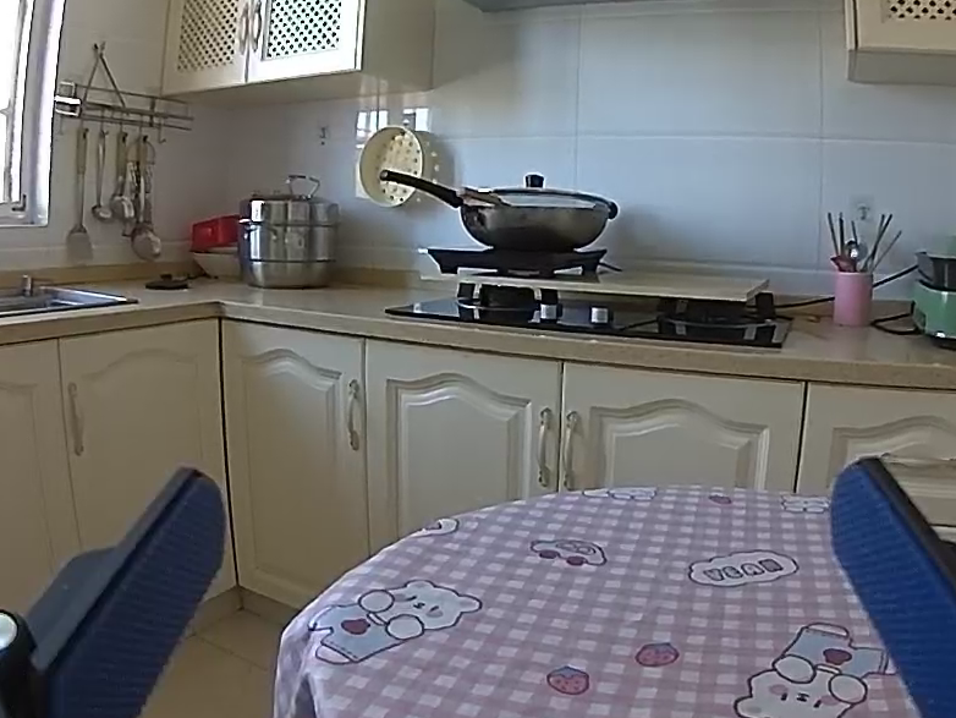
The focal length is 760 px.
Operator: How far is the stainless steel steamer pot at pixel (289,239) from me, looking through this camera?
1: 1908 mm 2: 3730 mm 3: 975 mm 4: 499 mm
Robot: 1
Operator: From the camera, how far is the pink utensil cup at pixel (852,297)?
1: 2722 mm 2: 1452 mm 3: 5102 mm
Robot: 2
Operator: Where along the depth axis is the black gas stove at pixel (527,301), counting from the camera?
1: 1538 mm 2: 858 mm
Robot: 1
